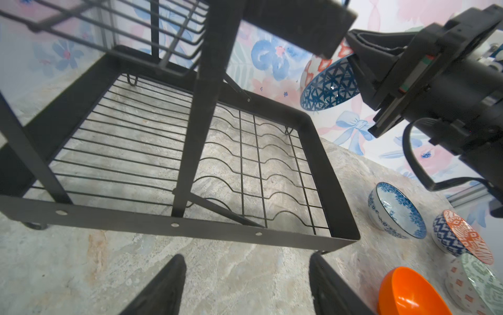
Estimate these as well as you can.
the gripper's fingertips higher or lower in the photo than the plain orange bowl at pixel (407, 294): higher
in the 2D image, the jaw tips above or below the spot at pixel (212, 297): above
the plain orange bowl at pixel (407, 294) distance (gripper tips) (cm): 36
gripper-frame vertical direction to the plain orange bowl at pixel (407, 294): down
